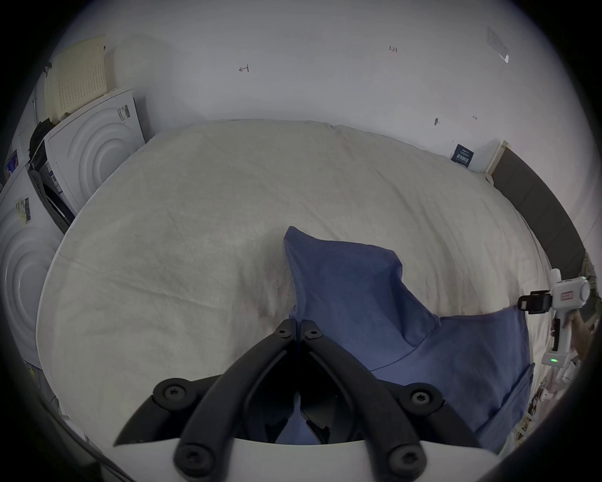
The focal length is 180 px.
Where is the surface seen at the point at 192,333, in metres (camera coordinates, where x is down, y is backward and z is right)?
(0.105, -0.163, -0.125)

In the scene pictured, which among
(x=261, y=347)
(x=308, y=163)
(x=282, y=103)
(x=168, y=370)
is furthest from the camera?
(x=282, y=103)

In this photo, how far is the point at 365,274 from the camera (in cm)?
22.0

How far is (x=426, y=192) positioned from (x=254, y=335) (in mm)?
510

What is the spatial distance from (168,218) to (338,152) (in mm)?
456

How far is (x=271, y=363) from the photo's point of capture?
0.064 m

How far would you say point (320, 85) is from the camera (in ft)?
1.948

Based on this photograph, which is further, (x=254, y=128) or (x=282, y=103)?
(x=282, y=103)

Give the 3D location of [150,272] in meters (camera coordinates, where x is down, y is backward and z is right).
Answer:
(0.044, -0.198, -0.219)

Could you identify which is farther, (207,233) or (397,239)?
(397,239)

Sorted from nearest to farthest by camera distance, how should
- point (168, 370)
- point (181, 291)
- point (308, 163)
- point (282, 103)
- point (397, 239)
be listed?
point (168, 370) → point (181, 291) → point (397, 239) → point (308, 163) → point (282, 103)

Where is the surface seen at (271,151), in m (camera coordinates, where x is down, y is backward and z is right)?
(-0.238, -0.428, -0.079)

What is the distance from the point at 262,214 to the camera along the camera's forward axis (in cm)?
28.1

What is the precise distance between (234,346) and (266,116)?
0.911 meters

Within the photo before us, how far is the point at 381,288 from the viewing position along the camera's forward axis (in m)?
0.212

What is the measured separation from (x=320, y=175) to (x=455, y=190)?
1.663 feet

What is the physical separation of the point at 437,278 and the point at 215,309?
330 millimetres

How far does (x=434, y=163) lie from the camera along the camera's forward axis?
590 mm

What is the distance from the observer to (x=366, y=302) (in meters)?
0.201

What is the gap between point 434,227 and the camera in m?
0.313

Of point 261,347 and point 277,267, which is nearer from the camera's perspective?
point 261,347

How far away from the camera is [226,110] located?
678 millimetres

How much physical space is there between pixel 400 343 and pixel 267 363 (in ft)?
0.617
